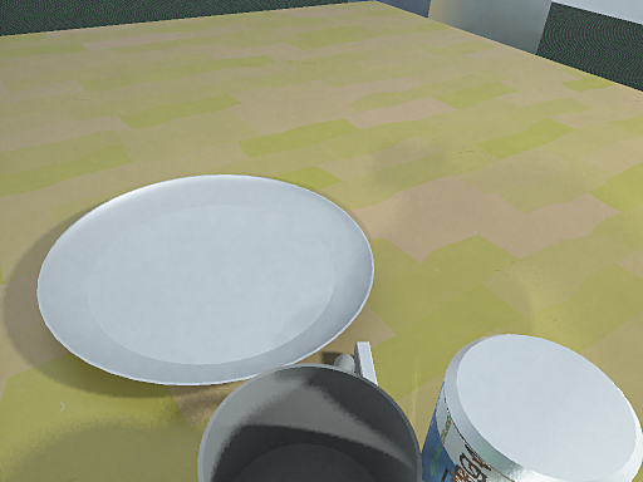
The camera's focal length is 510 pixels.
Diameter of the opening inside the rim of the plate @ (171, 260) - 24.8 cm
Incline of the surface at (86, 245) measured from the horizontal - 28 degrees
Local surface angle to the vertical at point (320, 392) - 0 degrees
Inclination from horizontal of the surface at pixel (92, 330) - 26 degrees
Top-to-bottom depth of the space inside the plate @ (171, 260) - 1.7 cm
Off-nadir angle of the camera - 53 degrees
